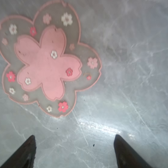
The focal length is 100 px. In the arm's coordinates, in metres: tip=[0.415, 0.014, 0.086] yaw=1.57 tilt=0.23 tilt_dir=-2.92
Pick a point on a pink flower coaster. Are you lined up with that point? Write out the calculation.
Pink flower coaster: at (43, 63)
Going straight down, the gripper lands at: (76, 104)
Gap right in the picture: about -0.048 m
Gap up in the picture: about 0.063 m
Picture right, in the arm's axes = (cos(yaw), sin(yaw)) = (cos(1.57), sin(1.57)) = (0.001, 1.000)
Picture up, in the arm's axes = (-sin(yaw), cos(yaw)) = (-1.000, 0.001)
Move = gap right * picture right + gap up * picture up = -0.048 * (0.001, 1.000) + 0.063 * (-1.000, 0.001) = (-0.063, -0.048) m
Target = tip + move = (0.415, 0.014) + (-0.063, -0.048) = (0.352, -0.034) m
Length of the move = sqrt((-0.063)^2 + (-0.048)^2) = 0.079 m
Lined up (within 0.02 m)? 0.079 >= 0.02, so no
